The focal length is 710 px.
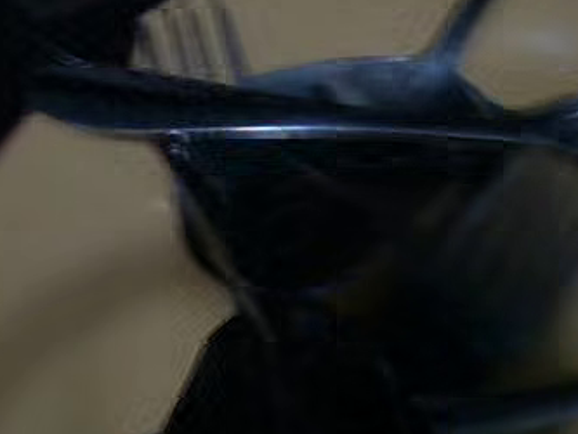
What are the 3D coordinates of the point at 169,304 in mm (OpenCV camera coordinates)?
(-23, 17, 132)

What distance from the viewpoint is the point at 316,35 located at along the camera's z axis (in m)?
0.149

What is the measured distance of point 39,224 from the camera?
0.132 m

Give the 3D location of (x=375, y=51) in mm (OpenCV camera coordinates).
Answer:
(18, -35, 148)

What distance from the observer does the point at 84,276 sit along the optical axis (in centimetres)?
13.3

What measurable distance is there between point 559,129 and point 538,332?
0.121ft

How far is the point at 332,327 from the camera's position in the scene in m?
0.100

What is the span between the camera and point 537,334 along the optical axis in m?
0.117

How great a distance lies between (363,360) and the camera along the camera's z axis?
0.089 m

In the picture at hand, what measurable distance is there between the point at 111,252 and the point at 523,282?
75 millimetres

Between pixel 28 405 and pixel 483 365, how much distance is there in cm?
8.0

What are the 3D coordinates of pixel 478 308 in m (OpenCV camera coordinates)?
(0.031, 0.015, 0.118)

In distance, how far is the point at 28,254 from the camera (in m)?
0.131

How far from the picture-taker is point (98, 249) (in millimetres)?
134

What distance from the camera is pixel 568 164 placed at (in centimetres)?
12.7

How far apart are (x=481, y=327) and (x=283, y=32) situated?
0.241 ft

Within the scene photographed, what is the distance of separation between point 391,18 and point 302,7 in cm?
1.9
